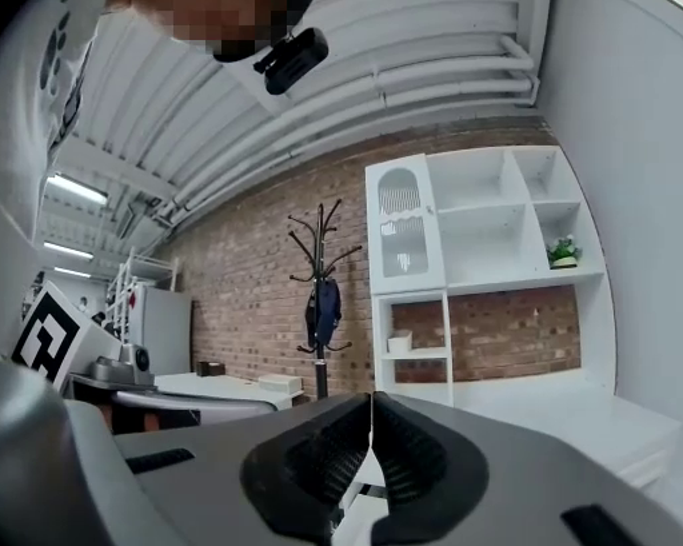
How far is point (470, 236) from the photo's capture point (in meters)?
0.904

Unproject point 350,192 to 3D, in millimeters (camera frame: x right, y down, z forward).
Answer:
(53, -573, 1404)

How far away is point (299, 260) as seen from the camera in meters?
1.459

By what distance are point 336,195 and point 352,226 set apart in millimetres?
310

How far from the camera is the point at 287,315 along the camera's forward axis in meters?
1.399

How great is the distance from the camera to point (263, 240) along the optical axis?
5.545 feet

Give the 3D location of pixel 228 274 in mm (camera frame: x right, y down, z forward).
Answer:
(-1068, -1, 1824)

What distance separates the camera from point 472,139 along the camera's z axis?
43.11 inches

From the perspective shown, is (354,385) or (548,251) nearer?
(548,251)

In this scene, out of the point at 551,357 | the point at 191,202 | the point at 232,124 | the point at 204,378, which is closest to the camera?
the point at 551,357

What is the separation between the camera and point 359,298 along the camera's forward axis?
1183mm

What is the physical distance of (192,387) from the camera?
1.123 m

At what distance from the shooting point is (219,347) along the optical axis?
1.683 meters

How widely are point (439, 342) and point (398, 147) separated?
1.359m

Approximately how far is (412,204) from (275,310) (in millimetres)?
1167

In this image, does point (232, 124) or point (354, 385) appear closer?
point (354, 385)

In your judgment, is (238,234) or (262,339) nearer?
(262,339)

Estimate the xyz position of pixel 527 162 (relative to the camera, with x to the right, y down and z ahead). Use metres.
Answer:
(0.908, -0.595, 0.704)

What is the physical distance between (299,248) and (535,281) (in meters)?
1.412

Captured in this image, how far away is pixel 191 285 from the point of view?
2167 mm

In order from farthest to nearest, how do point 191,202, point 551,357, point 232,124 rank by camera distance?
point 191,202 → point 232,124 → point 551,357

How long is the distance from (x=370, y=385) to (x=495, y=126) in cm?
196.3

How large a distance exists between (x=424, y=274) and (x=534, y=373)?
797 mm
